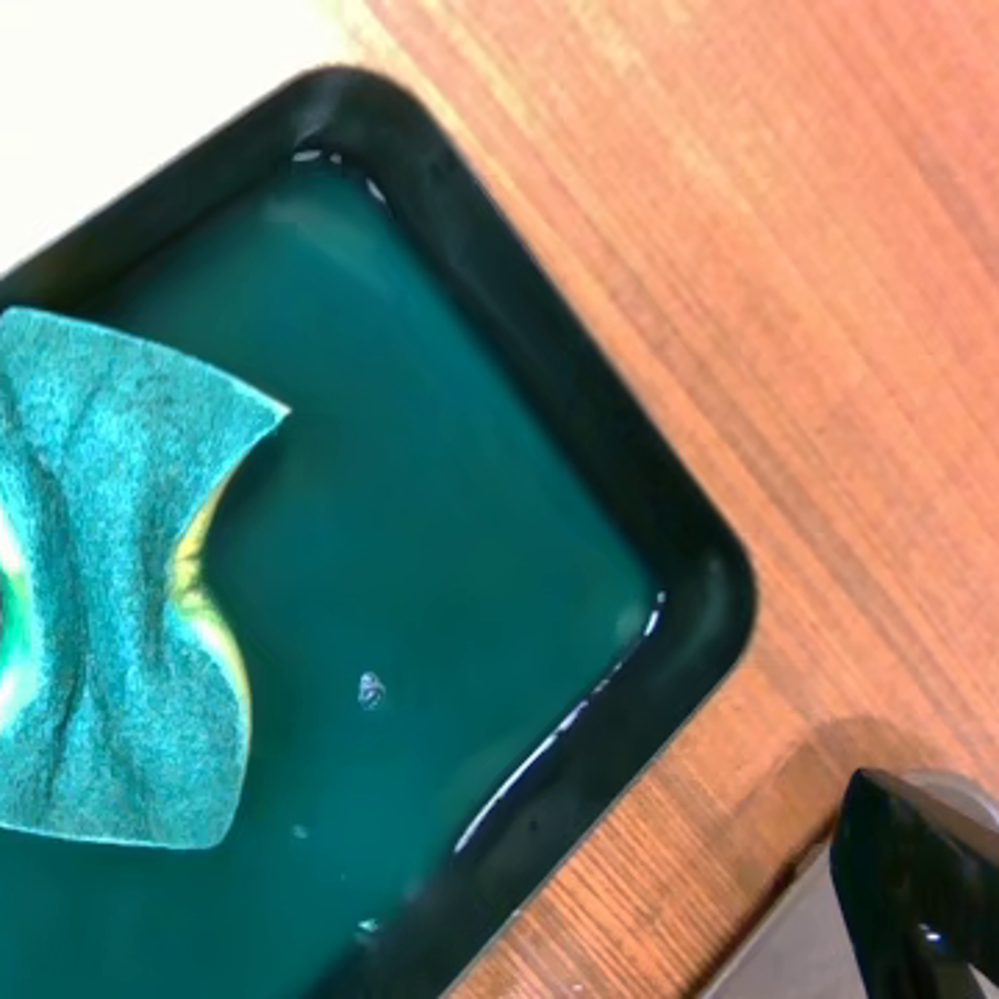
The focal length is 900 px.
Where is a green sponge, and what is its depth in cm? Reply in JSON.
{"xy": [112, 428], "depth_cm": 19.7}
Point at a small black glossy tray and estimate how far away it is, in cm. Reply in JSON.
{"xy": [339, 112], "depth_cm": 23.2}
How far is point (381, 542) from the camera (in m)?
0.251
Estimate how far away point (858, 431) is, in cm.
31.4
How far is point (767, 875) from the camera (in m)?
0.288
